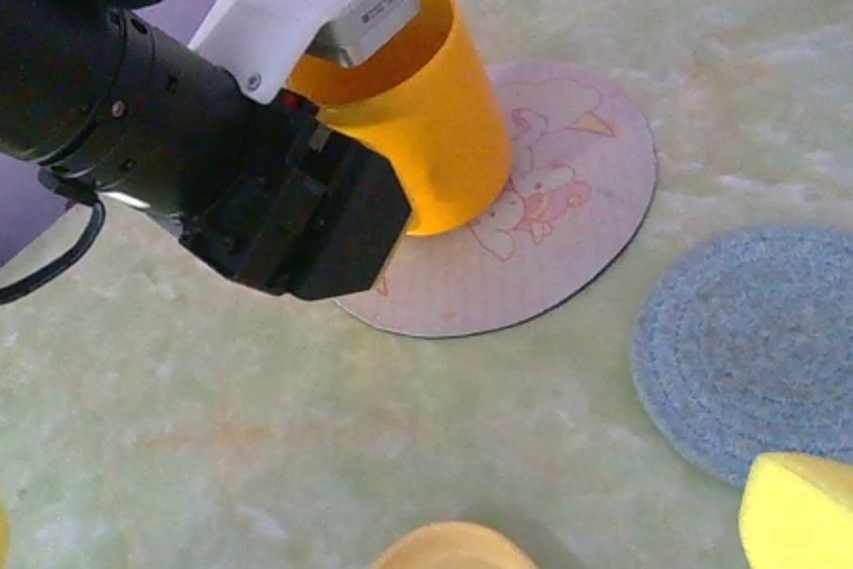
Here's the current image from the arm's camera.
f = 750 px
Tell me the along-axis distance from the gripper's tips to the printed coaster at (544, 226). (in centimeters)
Around 24.0 centimeters forward.
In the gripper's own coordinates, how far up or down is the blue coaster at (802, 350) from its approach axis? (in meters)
The gripper's vertical error to the blue coaster at (802, 350), expressed in its own frame, is 0.083 meters down.
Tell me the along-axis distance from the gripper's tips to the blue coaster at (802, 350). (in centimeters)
Around 14.6 centimeters forward.
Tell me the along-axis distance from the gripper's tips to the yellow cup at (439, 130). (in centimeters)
Around 22.8 centimeters forward.
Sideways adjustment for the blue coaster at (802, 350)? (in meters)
Estimate: 0.155 meters right.
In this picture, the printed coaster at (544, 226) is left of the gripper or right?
Right, no doubt.
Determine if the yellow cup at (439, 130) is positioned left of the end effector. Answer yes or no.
no
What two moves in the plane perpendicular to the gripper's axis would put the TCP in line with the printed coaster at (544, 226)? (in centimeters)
Move the gripper 8.4 centimeters right and 8.0 centimeters down.
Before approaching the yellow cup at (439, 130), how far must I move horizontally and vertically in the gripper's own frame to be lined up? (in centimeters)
To line the gripper up with the yellow cup at (439, 130) in its own frame, it should move 3.2 centimeters right and 2.9 centimeters down.
